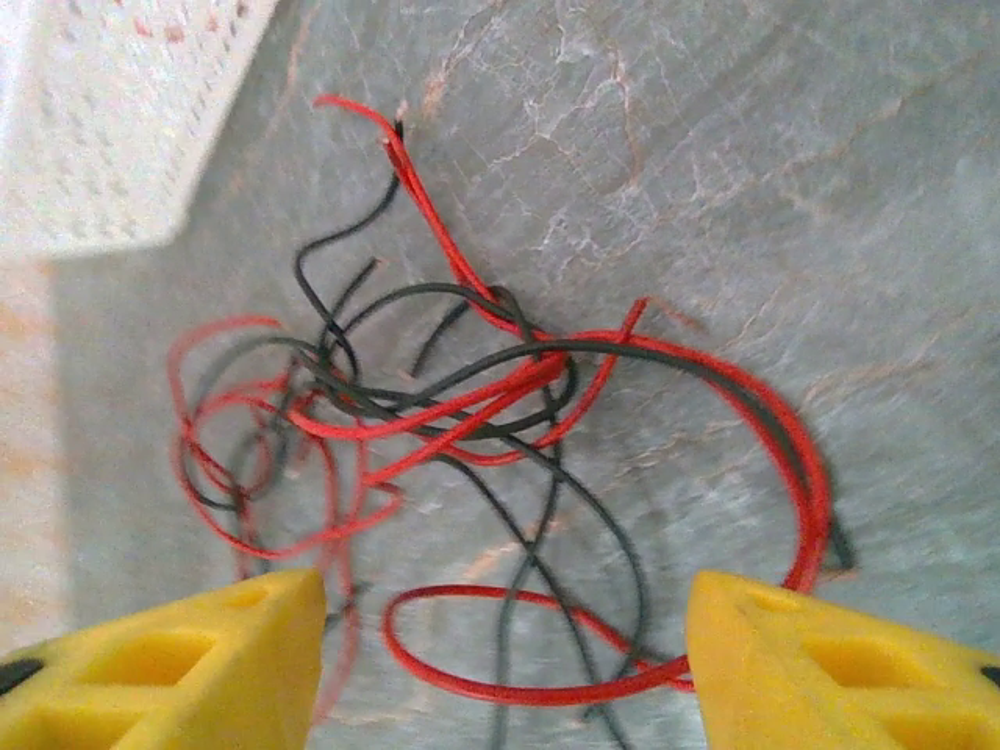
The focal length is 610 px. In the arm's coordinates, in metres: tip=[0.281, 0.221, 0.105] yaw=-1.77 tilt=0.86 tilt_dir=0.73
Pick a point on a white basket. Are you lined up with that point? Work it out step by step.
White basket: pixel (116, 86)
Going straight down, the gripper lands at: (740, 509)
Gap right in the picture: about -0.256 m
Gap up in the picture: about 0.169 m
Picture right, in the arm's axes = (cos(yaw), sin(yaw)) = (cos(-1.77), sin(-1.77)) = (-0.198, -0.980)
Picture up, in the arm's axes = (-sin(yaw), cos(yaw)) = (0.980, -0.198)
Move = gap right * picture right + gap up * picture up = -0.256 * (-0.198, -0.980) + 0.169 * (0.980, -0.198) = (0.216, 0.217) m
Goal = tip + move = (0.281, 0.221) + (0.216, 0.217) = (0.497, 0.438) m
Length of the move = sqrt(0.216^2 + 0.217^2) = 0.306 m
Lined up (within 0.02 m)? 0.306 >= 0.02, so no
